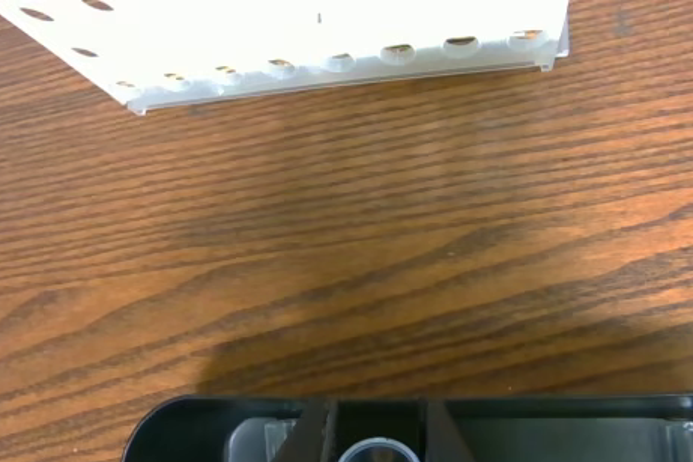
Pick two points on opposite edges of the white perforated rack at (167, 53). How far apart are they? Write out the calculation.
Physical size ≈ 18.4 cm
Edge pixels: (60, 57), (555, 57)
Size in the image = 555 - 60 = 495 px
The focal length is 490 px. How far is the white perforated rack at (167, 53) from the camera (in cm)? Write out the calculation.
Depth = focal length × physical size / size in the image = 490 × 18.4 / 495 = 18.2 cm
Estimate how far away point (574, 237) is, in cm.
17.3
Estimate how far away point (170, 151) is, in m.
0.21
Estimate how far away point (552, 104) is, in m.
0.18
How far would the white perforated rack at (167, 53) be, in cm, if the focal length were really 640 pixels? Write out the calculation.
Depth = focal length × physical size / size in the image = 640 × 18.4 / 495 = 23.8 cm
